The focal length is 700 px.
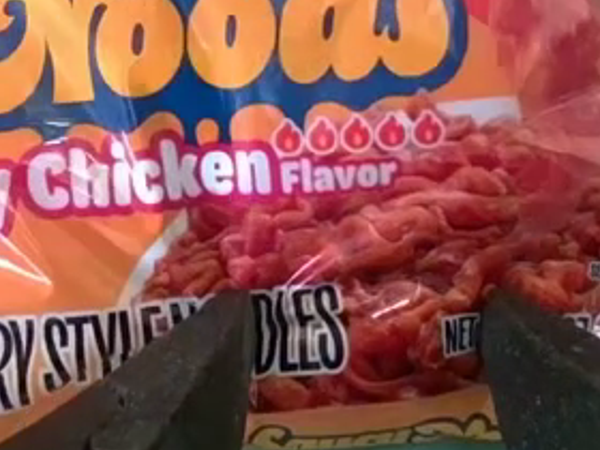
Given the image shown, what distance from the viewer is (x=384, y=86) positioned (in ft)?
0.34

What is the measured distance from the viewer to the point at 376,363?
0.10 m

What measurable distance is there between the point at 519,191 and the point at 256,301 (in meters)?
0.04

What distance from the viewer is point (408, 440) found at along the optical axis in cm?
10.9

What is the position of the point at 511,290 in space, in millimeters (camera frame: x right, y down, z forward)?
(31, 10, 103)

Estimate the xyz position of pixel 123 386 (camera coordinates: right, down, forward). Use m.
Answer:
(-0.019, 0.017, 0.074)

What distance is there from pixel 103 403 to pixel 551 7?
0.08 meters

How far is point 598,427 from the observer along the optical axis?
0.07 meters

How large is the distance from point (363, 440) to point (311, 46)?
6.0 cm

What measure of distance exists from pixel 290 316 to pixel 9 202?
44 millimetres

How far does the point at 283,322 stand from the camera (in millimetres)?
102

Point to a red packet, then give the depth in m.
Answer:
(256,131), 0.101 m

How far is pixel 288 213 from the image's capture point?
0.335 feet

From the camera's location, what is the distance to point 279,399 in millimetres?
103

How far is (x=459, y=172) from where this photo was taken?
10.3 cm
